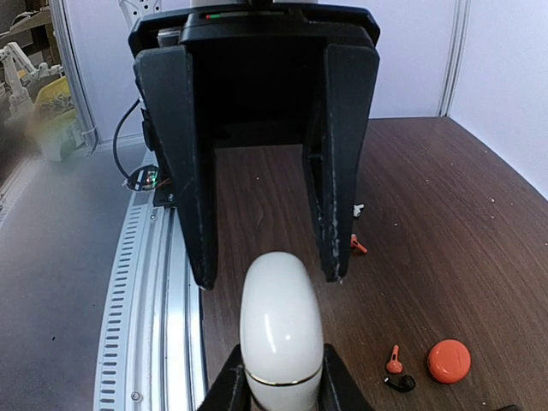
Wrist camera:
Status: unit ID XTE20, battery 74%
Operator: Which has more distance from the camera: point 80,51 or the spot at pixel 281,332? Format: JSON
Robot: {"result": "point 80,51"}
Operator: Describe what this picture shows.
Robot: A glossy white rounded object with a thin gold-coloured band is close to the camera between dark gripper parts, above a dark wood-look table with a few small red and black items on it and a metal rail along its edge.
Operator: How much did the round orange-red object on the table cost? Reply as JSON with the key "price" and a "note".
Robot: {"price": null, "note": "The price can't be told from the photo."}
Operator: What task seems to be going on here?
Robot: Robotic handling of a glossy white object
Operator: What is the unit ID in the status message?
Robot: XTE20
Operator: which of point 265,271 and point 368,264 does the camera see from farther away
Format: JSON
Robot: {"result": "point 368,264"}
